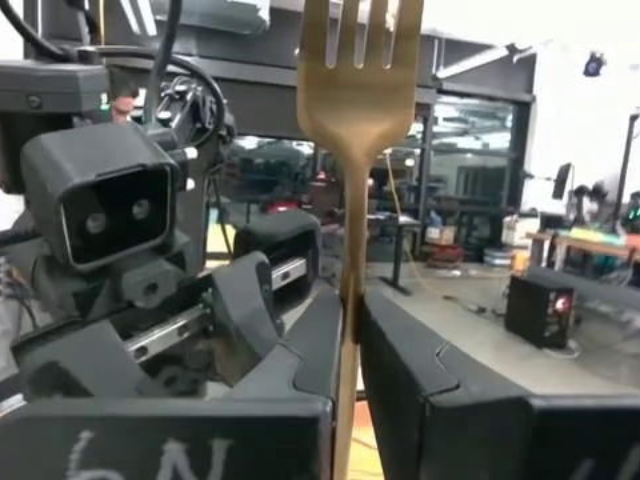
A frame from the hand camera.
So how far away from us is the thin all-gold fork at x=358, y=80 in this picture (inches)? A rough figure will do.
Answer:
The camera is 4 inches from the thin all-gold fork at x=358, y=80.
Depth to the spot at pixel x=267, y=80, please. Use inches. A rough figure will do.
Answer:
175 inches from the camera.
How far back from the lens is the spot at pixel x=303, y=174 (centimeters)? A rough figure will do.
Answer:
Maybe 432 centimeters.
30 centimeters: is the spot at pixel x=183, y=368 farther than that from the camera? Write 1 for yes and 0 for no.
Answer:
0
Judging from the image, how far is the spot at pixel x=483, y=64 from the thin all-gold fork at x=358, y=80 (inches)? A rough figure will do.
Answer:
About 224 inches, straight-line.
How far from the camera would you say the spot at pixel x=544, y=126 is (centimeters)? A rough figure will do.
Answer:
It's 484 centimeters away.
